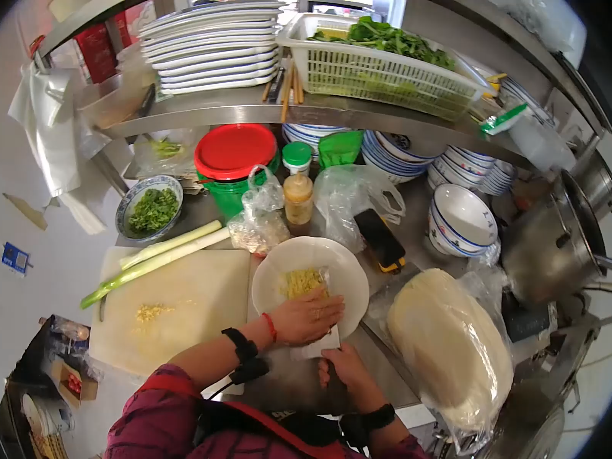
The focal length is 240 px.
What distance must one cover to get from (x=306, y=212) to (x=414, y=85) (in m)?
0.329

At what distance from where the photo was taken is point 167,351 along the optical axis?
402 mm

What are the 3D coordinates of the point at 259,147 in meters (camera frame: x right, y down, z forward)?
(-0.098, -0.176, 0.479)

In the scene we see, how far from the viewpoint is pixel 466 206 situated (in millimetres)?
533

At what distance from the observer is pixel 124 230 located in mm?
472

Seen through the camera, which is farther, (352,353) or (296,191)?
(296,191)

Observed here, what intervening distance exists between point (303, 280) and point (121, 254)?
0.476 m

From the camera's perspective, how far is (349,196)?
0.550 meters

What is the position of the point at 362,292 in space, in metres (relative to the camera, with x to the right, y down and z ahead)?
(0.118, 0.128, 0.463)

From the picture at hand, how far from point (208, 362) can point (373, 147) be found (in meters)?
0.584

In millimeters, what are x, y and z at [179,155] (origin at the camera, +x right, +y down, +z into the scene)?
(-332, -198, 536)

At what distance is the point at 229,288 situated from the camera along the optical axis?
0.485 m

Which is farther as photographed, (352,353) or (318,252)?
(318,252)

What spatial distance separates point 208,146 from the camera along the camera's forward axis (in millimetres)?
475

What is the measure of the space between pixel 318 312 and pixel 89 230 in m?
0.580

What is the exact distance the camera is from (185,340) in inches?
16.79

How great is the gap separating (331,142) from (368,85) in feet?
0.636

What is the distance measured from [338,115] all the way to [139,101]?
391 mm

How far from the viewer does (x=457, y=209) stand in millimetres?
530

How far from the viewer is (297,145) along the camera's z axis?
0.543 meters
